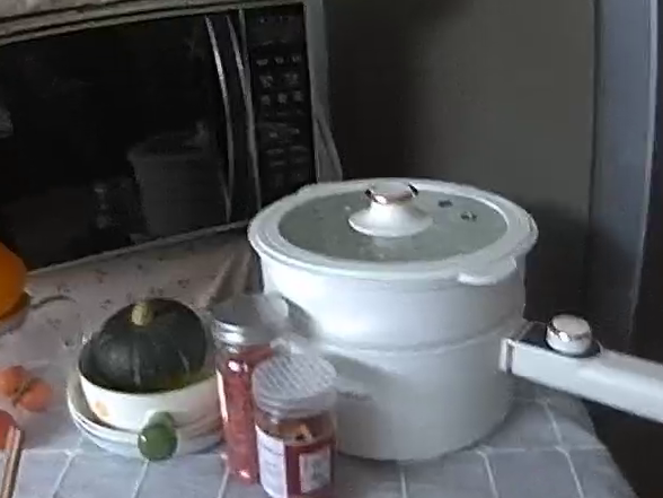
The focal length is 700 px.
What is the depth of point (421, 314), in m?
0.479
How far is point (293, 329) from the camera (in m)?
0.518
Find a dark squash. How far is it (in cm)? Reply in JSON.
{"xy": [148, 347], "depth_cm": 57.5}
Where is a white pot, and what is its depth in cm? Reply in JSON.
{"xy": [405, 286], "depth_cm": 46.8}
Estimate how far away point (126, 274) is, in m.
0.758
